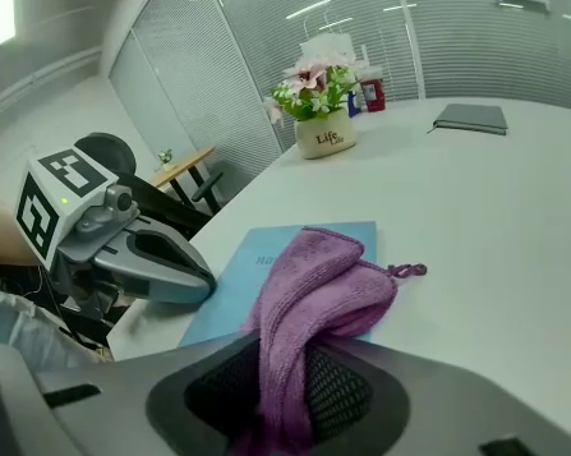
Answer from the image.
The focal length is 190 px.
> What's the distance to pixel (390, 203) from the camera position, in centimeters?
20.3
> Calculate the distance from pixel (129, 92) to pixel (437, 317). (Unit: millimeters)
3577
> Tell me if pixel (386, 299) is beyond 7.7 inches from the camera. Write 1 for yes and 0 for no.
0
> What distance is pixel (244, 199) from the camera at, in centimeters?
35.0
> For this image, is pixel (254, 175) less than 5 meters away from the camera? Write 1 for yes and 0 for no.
1
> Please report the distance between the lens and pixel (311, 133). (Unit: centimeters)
36.4
